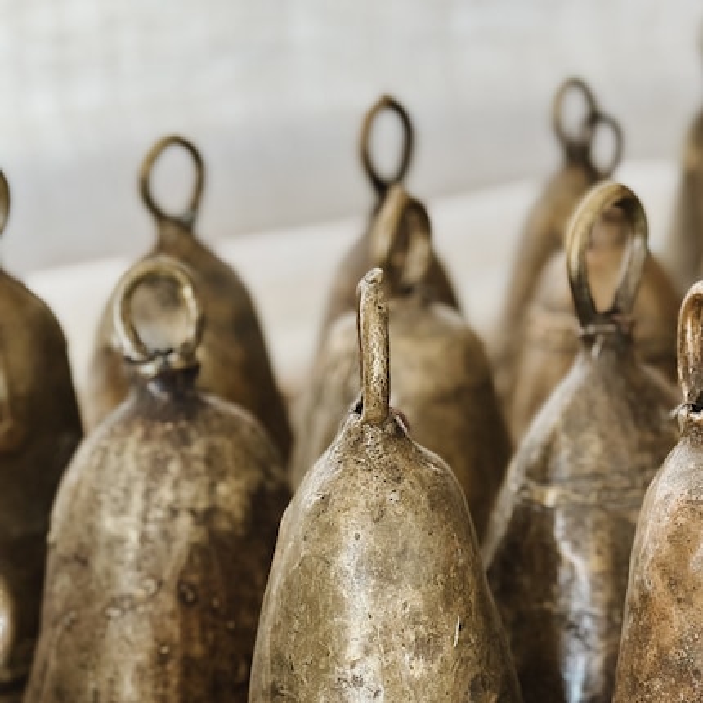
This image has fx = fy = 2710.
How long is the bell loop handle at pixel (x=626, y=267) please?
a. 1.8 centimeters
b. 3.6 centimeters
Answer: b.
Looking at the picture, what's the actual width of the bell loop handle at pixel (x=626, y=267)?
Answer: 1.9 centimeters
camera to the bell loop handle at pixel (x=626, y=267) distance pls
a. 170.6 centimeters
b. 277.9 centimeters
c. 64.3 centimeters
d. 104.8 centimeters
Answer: c.
